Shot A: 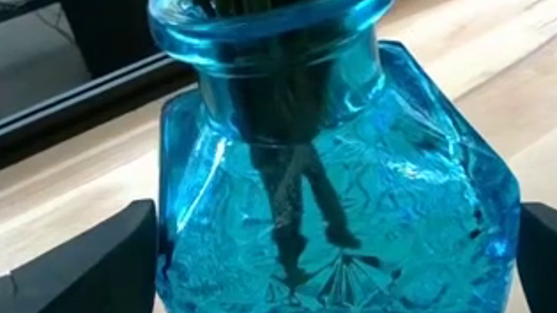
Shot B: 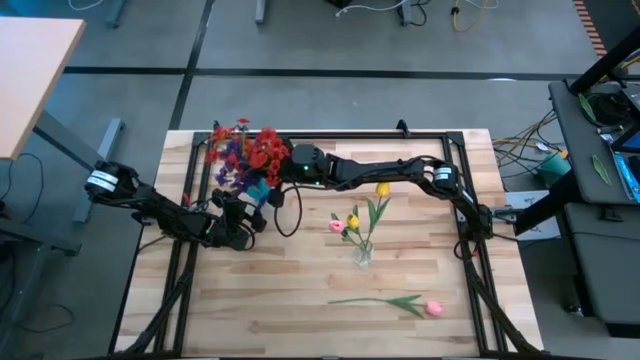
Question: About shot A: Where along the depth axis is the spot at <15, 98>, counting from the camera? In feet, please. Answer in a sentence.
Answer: I'd estimate 8.2 ft.

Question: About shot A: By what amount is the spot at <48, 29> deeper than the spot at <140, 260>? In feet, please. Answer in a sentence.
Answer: That's about 9.9 ft.

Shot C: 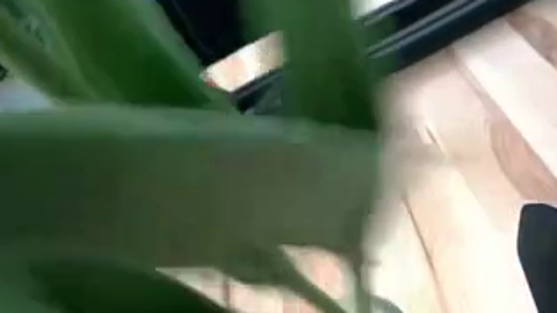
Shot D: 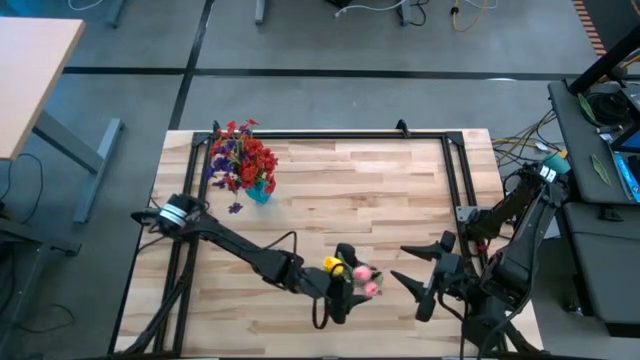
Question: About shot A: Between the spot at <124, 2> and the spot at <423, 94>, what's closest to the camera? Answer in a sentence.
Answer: The spot at <423, 94> is in front.

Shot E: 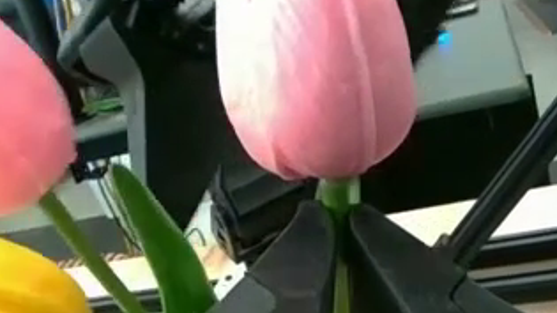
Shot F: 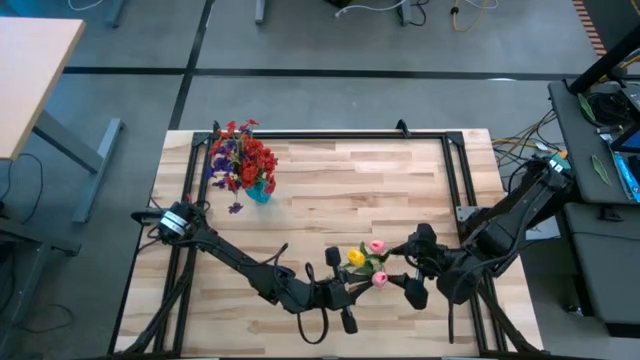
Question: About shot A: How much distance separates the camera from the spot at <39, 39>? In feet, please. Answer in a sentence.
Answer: The depth is 9.9 ft.

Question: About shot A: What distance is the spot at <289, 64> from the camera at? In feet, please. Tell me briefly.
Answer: Roughly 0.3 ft from the viewpoint.

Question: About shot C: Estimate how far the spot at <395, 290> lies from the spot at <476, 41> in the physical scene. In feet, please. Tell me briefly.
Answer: About 0.7 ft, straight-line.

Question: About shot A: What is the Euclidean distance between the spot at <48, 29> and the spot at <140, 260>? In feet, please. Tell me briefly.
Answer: Roughly 11.0 ft in a straight line.

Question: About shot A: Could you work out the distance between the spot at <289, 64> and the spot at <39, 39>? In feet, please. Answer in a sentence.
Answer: I get 10.7 ft.

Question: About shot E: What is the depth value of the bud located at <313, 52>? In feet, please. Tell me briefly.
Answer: 0.3 ft.

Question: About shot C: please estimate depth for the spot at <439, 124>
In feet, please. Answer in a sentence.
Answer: It's roughly 1.3 ft from the lens.

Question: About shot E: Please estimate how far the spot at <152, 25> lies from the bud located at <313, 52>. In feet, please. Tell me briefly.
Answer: 0.4 ft or so.

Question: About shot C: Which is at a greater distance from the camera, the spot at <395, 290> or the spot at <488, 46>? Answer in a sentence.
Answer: The spot at <488, 46> is further.

